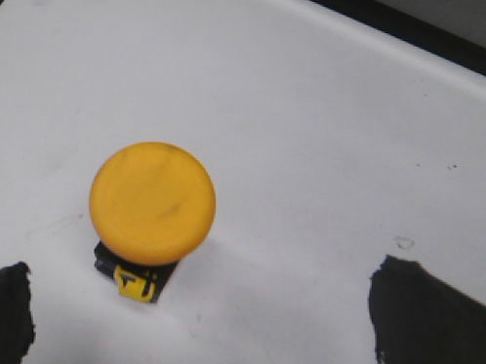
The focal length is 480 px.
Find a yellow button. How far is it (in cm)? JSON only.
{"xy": [151, 192], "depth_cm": 14.3}
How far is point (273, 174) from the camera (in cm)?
23.4
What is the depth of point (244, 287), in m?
0.211
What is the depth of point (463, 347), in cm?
7.4
